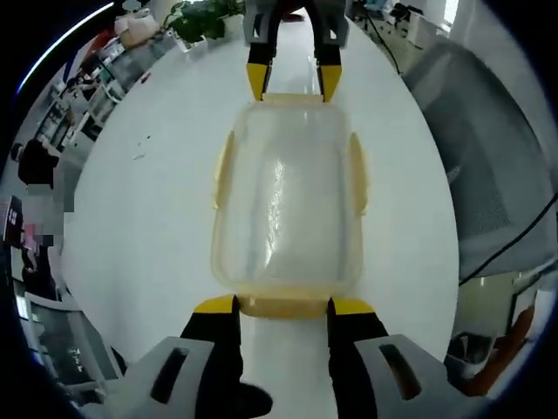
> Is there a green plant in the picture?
Yes, there is a green plant near the top of the picture.
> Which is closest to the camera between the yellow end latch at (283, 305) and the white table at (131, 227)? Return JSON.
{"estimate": "yellow end latch"}
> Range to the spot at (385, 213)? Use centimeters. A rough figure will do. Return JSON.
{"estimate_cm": 20}
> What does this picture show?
A clear plastic container with yellowish edges sits on a white table between black gripper fingers with yellow tips, with an office-like room in the background.
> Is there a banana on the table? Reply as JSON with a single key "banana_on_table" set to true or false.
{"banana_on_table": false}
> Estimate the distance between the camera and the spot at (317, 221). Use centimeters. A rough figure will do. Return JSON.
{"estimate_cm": 20}
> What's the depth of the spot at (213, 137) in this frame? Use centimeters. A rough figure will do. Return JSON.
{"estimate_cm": 28}
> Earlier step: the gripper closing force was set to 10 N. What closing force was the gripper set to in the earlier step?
The gripper closing force was set to 10 N.
